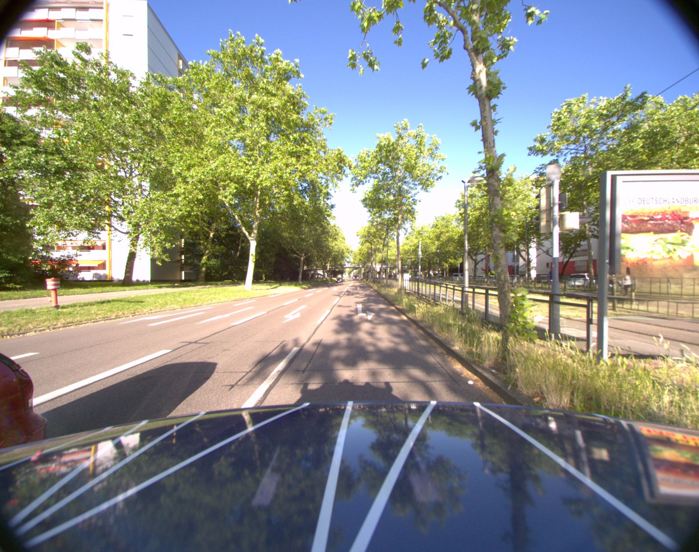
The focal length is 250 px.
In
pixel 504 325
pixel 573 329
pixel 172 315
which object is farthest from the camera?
pixel 172 315

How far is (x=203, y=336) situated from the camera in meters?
7.47

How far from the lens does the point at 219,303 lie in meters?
15.6

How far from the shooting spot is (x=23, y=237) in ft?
46.9

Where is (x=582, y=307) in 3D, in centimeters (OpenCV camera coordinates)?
(341, 43, 362)

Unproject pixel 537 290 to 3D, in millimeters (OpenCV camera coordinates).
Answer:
(14032, 895, 18489)

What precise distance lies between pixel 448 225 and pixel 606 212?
1555 inches

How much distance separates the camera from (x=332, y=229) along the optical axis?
40.5 m

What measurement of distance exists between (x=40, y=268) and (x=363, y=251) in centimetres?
4660

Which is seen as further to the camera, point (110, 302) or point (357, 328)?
point (110, 302)

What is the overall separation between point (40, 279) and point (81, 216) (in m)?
5.86

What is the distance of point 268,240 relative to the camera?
47.0m

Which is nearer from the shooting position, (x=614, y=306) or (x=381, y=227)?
(x=614, y=306)

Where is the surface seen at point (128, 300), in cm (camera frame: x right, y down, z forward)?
(-1215, 117, 1340)

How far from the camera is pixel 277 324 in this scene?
29.6 feet

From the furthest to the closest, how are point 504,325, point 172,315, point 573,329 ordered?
point 172,315
point 573,329
point 504,325

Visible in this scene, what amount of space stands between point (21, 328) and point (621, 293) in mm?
14722

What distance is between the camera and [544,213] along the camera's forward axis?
571 centimetres

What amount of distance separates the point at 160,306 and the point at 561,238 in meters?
16.6

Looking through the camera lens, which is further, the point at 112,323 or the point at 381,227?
the point at 381,227

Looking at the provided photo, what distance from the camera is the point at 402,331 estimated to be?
23.9ft

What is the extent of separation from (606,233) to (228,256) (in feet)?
140

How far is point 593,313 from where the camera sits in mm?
3472
